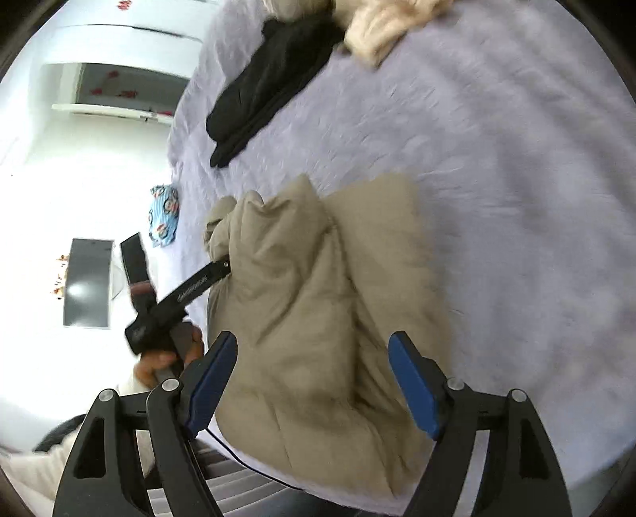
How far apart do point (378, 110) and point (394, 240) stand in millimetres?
149

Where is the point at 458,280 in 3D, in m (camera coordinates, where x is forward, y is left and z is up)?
(0.153, -0.106, -0.008)

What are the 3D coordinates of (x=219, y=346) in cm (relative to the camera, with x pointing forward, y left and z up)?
(9.1, 3.9, -3.2)

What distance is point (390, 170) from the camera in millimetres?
197

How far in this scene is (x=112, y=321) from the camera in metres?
1.315

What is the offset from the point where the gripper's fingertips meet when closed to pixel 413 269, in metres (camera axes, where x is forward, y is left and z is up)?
(0.030, -0.069, 0.037)

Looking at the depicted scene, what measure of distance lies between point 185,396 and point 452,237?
187 millimetres

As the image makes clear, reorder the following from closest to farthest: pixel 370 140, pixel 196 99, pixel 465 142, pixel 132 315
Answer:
1. pixel 465 142
2. pixel 370 140
3. pixel 196 99
4. pixel 132 315

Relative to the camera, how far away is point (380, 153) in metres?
0.205

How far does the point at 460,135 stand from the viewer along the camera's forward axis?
5.78 inches

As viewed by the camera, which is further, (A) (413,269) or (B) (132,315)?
(B) (132,315)

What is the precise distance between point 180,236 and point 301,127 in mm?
619

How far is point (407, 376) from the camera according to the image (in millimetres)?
83

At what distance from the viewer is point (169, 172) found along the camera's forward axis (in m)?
0.999

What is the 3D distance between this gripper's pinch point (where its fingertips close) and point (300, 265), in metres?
0.077

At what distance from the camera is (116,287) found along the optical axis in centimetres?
144.8

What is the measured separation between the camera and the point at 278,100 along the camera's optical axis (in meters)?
0.347

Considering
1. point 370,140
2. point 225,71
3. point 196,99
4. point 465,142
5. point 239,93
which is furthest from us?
point 196,99

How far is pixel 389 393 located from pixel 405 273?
0.099m

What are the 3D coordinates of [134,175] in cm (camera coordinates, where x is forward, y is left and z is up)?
(180.6, 183.4, 95.4)

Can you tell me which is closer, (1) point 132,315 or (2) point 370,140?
(2) point 370,140

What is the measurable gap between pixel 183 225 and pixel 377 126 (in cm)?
70.5

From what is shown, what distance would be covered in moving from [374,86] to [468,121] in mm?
120

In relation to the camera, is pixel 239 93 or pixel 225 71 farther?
pixel 225 71

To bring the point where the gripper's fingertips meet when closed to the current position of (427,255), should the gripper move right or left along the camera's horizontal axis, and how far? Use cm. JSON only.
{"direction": "right", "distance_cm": 7.9}

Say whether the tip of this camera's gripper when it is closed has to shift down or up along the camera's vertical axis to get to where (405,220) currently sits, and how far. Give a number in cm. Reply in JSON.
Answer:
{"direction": "up", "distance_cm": 7.2}

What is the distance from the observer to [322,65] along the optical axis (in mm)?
266
